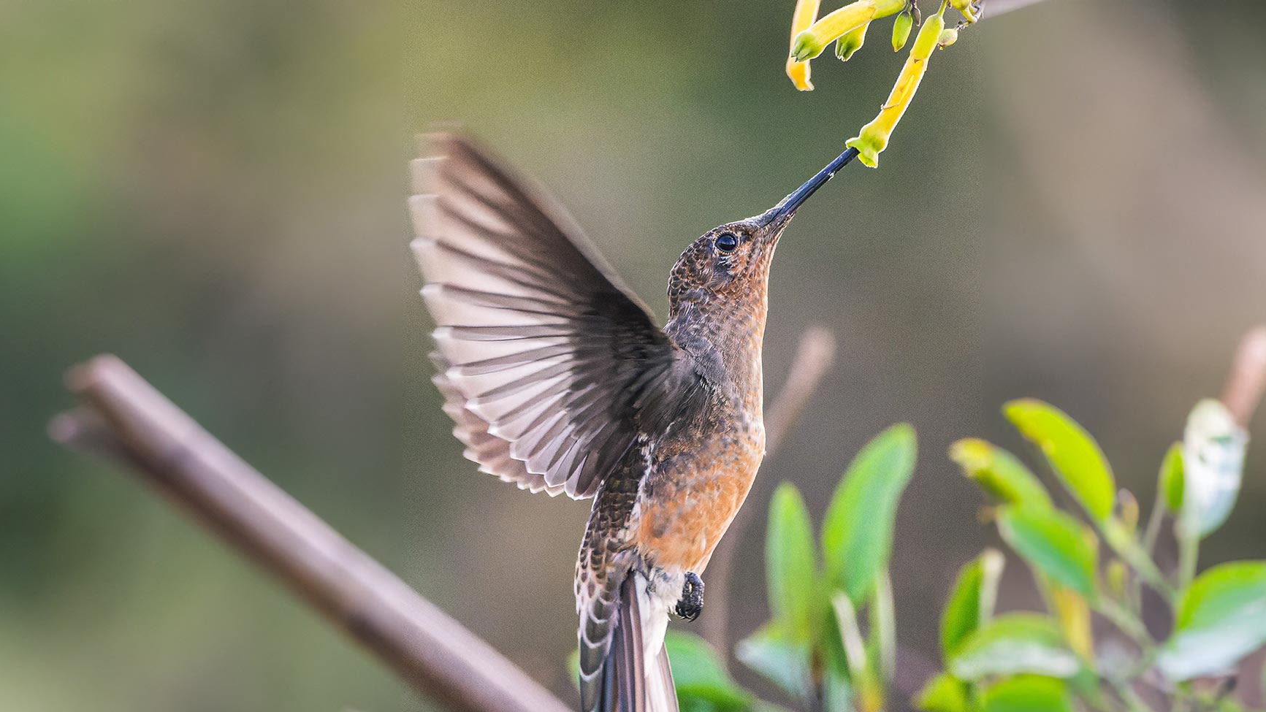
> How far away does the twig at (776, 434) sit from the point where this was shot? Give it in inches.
It's about 25.1 in away.
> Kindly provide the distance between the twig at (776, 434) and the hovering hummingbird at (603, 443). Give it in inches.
About 5.4 in apart.
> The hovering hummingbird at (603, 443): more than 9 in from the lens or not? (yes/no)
yes
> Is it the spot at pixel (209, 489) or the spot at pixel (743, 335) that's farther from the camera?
the spot at pixel (209, 489)
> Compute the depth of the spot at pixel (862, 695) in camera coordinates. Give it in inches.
Its depth is about 23.9 in.
